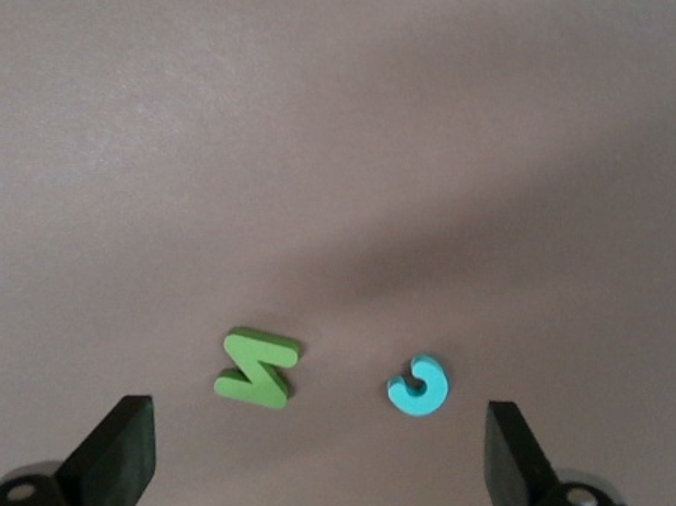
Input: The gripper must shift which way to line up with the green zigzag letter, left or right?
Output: left
